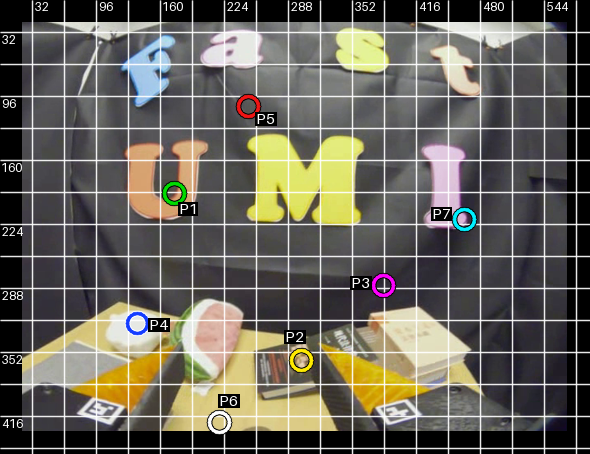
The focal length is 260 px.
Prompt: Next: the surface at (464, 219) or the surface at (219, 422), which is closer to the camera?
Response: The surface at (219, 422).

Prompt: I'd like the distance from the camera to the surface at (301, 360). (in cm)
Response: Roughly 50.8cm.

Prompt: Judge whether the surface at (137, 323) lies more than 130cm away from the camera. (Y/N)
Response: N.

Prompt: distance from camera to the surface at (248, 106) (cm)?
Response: Roughly 80.1cm.

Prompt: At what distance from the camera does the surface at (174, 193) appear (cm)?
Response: Roughly 84.2cm.

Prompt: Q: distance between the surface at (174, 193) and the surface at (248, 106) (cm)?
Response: Roughly 43.0cm.

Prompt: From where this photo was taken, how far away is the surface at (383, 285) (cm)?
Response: Roughly 80.9cm.

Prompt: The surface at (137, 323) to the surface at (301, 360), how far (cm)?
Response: Roughly 41.4cm.

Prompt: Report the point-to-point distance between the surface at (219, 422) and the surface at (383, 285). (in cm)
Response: Roughly 65.7cm.

